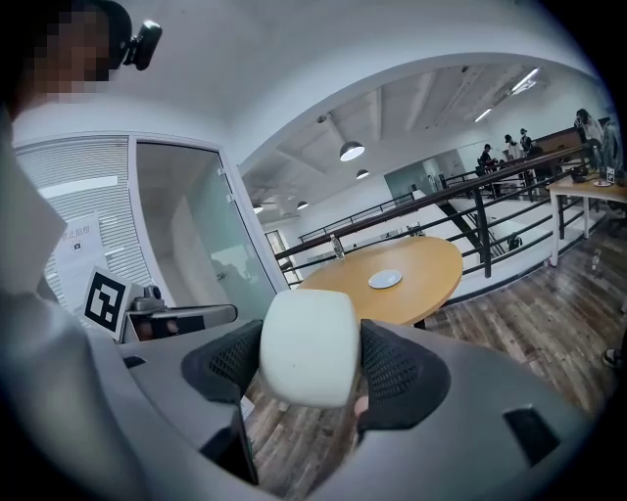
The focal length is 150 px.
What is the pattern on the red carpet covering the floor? The floor isn't red carpet; it's brown wood-look planks.
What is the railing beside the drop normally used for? Keeping people from falling.
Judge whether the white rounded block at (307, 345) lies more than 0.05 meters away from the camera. yes
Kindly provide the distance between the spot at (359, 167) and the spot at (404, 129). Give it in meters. around 2.61 meters
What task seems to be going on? A pale rounded object is being held in the gripper, perhaps to be put on the plate on the round table.
